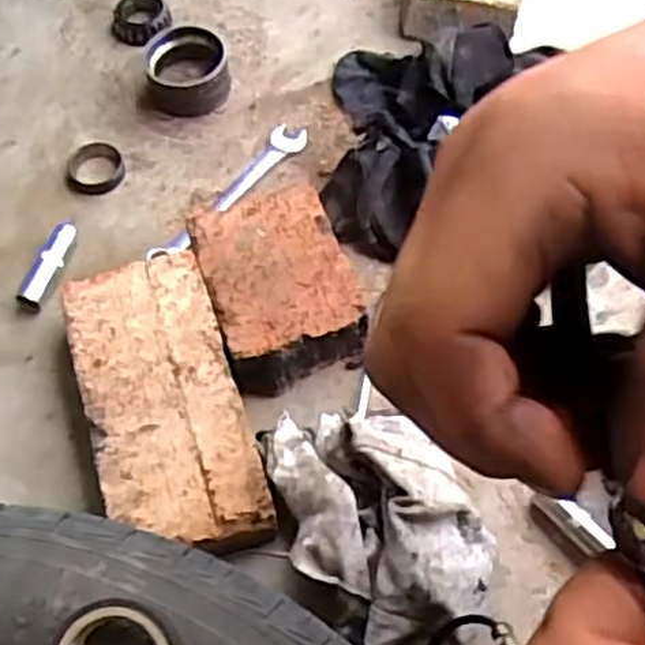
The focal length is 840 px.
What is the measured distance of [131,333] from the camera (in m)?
0.614

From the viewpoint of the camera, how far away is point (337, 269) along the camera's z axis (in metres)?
0.646

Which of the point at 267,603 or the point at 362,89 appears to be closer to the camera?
the point at 267,603

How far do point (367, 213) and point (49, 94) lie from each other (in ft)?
1.091

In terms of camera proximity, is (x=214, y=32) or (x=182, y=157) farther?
(x=214, y=32)

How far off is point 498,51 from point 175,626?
0.558 metres

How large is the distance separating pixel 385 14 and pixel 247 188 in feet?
0.805

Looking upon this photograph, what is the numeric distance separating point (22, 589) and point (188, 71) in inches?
21.38

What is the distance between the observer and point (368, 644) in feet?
1.726

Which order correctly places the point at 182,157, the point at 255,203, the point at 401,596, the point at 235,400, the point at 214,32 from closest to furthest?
the point at 401,596
the point at 235,400
the point at 255,203
the point at 182,157
the point at 214,32

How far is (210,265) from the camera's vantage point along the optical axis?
64.4 centimetres

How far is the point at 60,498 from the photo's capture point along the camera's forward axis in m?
0.600

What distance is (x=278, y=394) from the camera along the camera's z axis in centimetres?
62.2

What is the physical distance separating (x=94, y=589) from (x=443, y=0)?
0.627m

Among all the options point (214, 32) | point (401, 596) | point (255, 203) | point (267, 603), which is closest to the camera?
point (267, 603)

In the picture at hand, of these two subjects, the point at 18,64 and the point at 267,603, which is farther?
the point at 18,64

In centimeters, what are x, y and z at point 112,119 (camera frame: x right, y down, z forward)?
(-19.1, -18.4, 76.9)

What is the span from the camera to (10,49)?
2.725 ft

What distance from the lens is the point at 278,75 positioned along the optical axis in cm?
81.5

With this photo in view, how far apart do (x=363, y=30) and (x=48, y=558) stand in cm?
62.5

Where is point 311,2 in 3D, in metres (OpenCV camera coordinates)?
(-0.012, -0.312, 0.844)

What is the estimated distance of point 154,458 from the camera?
567mm

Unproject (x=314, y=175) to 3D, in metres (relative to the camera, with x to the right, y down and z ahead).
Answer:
(-0.008, -0.129, 0.751)
